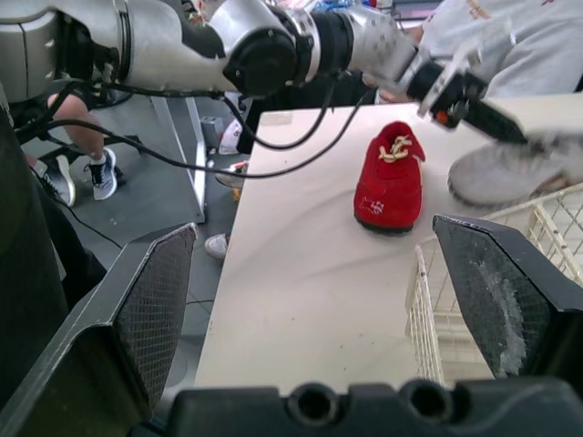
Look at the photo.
### An arrow in the image starts at the white shoe located at (x=498, y=175) and ends at the red shoe located at (x=387, y=196). Ignoring vertical movement, which way does it point, right or left?
left

### From the camera's view, which side of the white shoe located at (x=498, y=175) faces away from the red shoe located at (x=387, y=196), left or right, so a sideways reach there won't hit the red shoe located at (x=387, y=196)?
right

